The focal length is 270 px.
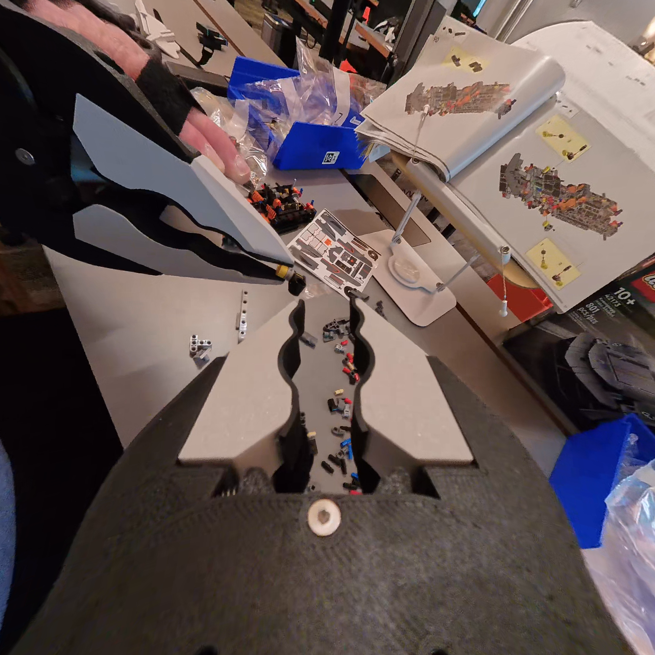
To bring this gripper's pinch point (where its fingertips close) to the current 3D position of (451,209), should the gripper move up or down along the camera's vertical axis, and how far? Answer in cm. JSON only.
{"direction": "up", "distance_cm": 16.0}

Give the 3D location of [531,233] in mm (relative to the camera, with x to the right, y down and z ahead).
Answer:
(282, -130, 380)

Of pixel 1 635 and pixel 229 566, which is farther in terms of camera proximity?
pixel 1 635

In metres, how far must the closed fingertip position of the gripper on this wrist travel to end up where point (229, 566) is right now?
0.122

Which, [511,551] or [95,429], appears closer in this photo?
[511,551]

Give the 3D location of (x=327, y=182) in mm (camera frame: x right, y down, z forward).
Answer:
(0, -334, 633)

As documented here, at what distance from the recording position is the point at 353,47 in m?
1.898

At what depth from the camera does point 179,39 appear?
72.3 centimetres

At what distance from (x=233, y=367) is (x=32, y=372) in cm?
37.4

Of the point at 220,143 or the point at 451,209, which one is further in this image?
the point at 451,209

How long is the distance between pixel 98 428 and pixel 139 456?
0.325 m

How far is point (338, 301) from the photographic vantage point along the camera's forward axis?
1.484 ft

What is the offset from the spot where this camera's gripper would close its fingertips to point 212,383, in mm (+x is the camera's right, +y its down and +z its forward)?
(-35, 32, -70)

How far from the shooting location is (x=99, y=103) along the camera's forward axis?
10.1 cm

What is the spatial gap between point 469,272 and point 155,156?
70.5cm

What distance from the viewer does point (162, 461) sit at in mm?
62

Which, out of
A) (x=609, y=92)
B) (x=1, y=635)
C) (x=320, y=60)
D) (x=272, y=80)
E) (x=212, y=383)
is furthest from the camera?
(x=272, y=80)

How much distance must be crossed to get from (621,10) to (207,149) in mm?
7806

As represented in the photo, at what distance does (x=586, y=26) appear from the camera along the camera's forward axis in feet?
1.488

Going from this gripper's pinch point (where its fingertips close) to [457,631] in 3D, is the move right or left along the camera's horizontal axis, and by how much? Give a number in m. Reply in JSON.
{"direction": "right", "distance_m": 0.017}

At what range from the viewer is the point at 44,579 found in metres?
0.239

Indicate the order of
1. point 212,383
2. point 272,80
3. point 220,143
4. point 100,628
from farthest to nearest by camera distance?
1. point 272,80
2. point 220,143
3. point 212,383
4. point 100,628

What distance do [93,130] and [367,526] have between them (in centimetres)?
15.9

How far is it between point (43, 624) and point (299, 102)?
0.649 meters

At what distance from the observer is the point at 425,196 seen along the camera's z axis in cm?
43.5

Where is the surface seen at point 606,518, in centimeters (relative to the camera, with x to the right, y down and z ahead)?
(29.7, 20.3, 29.2)

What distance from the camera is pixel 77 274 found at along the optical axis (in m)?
0.312
